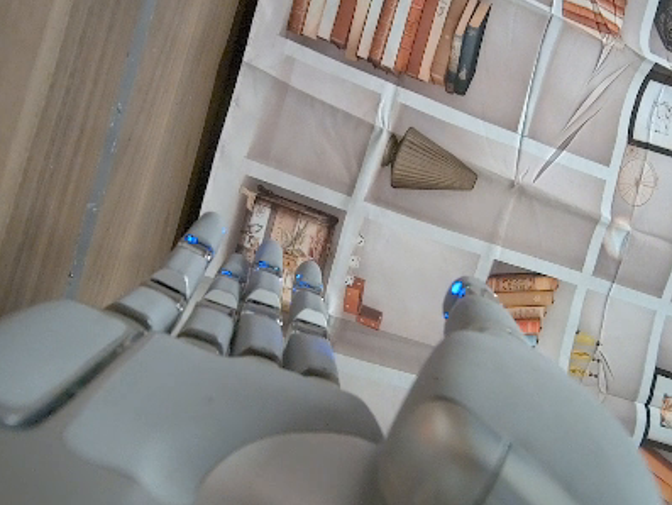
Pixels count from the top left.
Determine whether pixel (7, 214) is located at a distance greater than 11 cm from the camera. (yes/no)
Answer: yes
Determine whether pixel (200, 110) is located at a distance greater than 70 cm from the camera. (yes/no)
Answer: no
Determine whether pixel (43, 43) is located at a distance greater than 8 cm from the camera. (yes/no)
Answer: yes
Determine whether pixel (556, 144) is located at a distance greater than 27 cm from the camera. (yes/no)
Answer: yes
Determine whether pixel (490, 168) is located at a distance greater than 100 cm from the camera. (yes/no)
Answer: no
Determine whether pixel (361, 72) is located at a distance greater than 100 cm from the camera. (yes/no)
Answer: no
